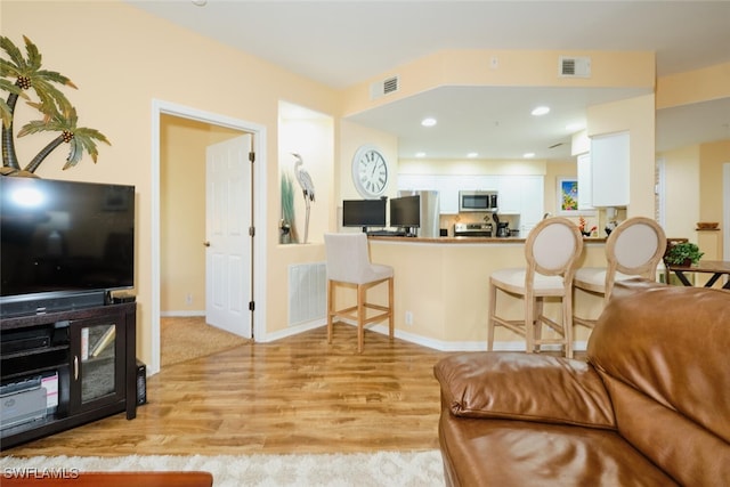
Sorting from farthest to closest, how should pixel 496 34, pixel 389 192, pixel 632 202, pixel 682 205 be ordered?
1. pixel 682 205
2. pixel 389 192
3. pixel 632 202
4. pixel 496 34

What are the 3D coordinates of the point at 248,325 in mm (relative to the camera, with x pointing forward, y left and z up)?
(3221, 1160, -815)

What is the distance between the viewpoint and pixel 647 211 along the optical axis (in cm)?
302

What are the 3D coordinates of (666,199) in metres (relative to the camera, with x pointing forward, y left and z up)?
(5.70, -5.29, 0.78)

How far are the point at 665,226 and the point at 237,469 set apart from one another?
24.1 feet

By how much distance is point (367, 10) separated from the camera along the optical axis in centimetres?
236

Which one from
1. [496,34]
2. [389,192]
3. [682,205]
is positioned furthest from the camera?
[682,205]

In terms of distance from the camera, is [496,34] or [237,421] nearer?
[237,421]

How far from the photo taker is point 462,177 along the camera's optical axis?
6.30 metres

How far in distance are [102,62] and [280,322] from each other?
2475 mm

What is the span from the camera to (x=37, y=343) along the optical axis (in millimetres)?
1646

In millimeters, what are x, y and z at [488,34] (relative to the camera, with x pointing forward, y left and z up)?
(2623, -1000, 1687)

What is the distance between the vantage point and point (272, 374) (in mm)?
2455

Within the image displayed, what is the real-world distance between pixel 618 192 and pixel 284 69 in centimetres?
354

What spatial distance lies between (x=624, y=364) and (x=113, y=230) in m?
2.55

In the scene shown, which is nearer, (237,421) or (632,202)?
(237,421)

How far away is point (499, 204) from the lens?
627 centimetres

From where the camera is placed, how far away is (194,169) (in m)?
4.08

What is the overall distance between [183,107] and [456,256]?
2.60 m

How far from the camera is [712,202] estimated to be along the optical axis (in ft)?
17.0

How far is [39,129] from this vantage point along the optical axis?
75.6 inches

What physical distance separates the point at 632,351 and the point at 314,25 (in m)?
2.84

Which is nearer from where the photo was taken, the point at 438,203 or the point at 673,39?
the point at 673,39
